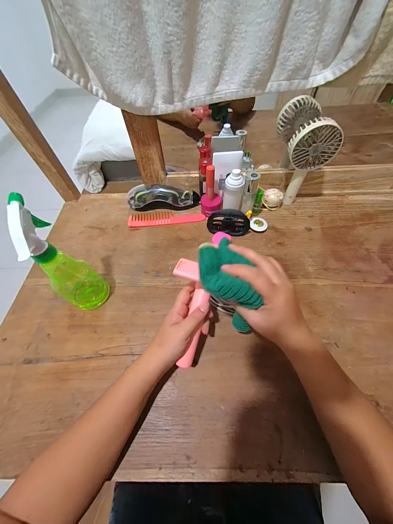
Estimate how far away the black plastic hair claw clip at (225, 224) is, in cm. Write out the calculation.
Endpoints: (207, 219), (250, 225)
True size: about 10.6 cm
Size in pixels = sqrt((250 - 207)^2 + (225 - 219)^2) = 43 px
Focal length: about 190 px
Depth = focal length * true size / size in pixels = 190 * 10.6 / 43 = 46.8 cm
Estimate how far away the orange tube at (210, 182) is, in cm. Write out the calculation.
Endpoints: (210, 164), (209, 200)
True size: about 8.6 cm
Size in pixels = sqrt((210 - 209)^2 + (200 - 164)^2) = 36 px
Depth = focal length * true size / size in pixels = 190 * 8.6 / 36 = 45.4 cm
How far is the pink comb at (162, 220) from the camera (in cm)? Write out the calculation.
Endpoints: (127, 221), (203, 215)
True size: about 20.5 cm
Size in pixels = sqrt((203 - 127)^2 + (221 - 215)^2) = 76 px
Depth = focal length * true size / size in pixels = 190 * 20.5 / 76 = 51.2 cm
